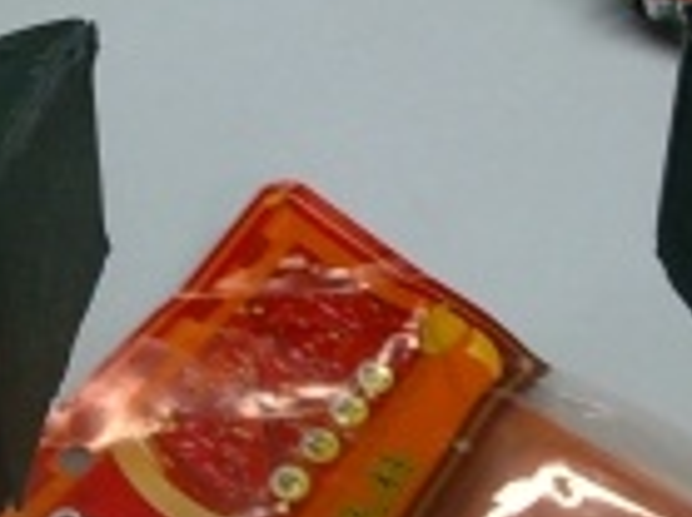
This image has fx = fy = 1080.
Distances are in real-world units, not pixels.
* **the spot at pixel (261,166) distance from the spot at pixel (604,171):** 10.3 cm
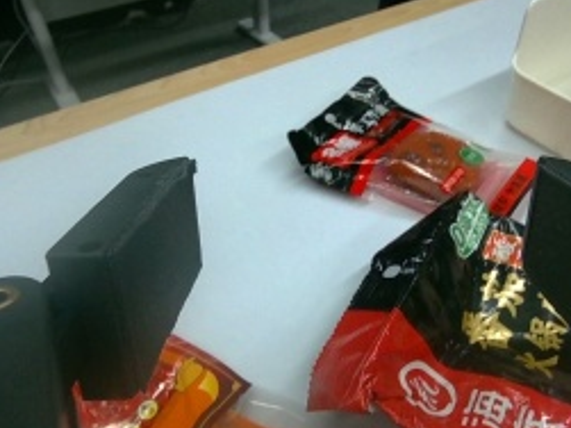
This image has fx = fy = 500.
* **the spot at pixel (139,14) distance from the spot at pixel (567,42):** 206.0 cm
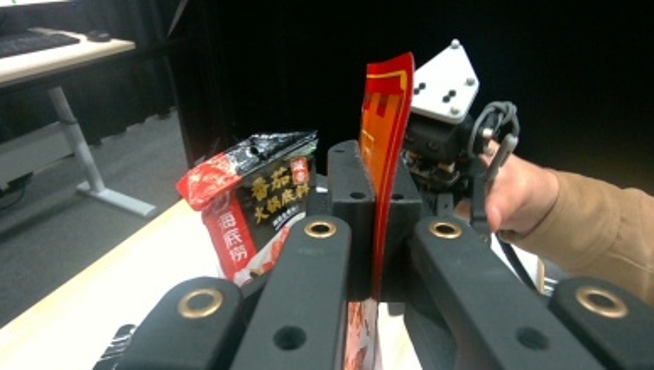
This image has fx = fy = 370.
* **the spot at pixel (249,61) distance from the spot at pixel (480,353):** 146.4 cm
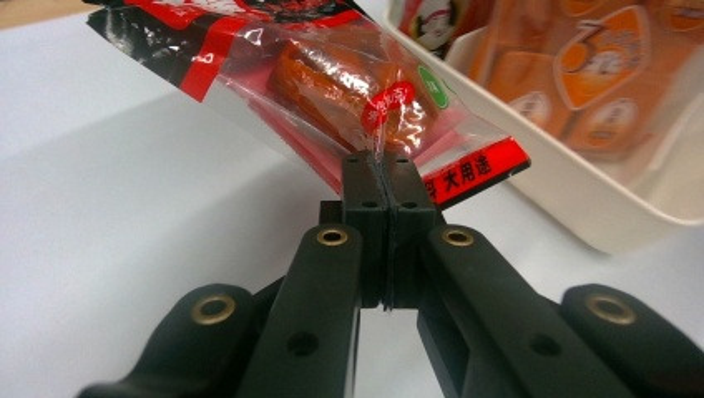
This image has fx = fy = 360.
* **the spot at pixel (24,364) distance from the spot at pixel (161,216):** 7.9 cm
